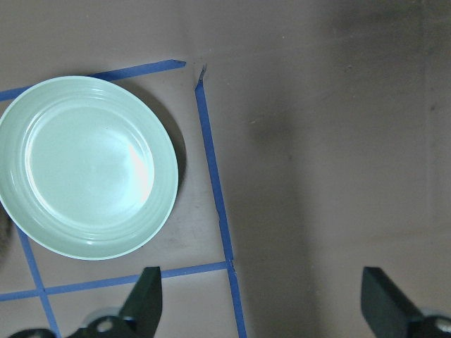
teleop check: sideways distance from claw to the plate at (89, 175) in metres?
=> Left: 0.168 meters.
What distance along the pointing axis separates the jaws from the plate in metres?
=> 0.208 meters.
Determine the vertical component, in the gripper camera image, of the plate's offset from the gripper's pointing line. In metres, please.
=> Up: 0.028 meters.
